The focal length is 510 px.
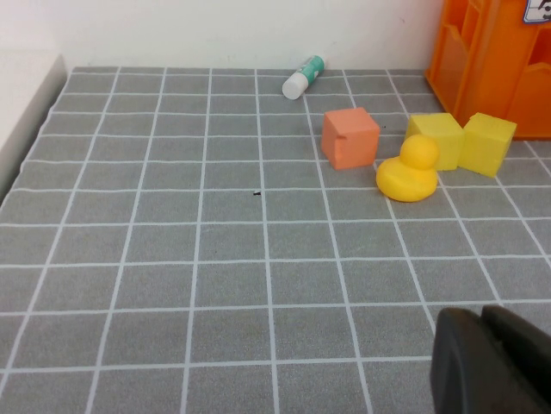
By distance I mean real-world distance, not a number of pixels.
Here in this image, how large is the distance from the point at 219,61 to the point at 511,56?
30.2cm

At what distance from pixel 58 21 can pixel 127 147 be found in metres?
0.194

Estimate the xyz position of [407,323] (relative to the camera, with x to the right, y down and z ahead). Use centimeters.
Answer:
(8.0, 7.0, 31.7)

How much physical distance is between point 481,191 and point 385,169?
8.3 centimetres

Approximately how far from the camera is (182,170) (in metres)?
0.436

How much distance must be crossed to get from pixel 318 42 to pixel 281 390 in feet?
1.328

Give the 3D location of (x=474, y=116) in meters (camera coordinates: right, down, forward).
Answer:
(0.167, -0.079, 0.438)

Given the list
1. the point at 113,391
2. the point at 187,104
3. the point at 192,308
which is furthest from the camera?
the point at 187,104

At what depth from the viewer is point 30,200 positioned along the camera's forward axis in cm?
40.0

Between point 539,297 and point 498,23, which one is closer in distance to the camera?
point 539,297

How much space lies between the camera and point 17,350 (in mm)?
299

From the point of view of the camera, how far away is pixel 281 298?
0.331 m

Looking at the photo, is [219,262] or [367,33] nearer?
[219,262]

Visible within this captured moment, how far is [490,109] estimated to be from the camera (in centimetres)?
46.2

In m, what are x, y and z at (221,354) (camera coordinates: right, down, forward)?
(-0.032, 0.084, 0.299)

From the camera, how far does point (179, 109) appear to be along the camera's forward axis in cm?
51.4

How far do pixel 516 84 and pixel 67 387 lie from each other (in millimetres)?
410

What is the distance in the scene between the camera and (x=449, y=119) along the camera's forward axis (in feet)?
1.437

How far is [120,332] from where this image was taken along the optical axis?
1.015ft

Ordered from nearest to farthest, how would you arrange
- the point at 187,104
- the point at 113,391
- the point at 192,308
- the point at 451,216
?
the point at 113,391
the point at 192,308
the point at 451,216
the point at 187,104

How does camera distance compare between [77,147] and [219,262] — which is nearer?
[219,262]

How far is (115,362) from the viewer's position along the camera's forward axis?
29.4 centimetres

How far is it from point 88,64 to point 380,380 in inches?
18.52
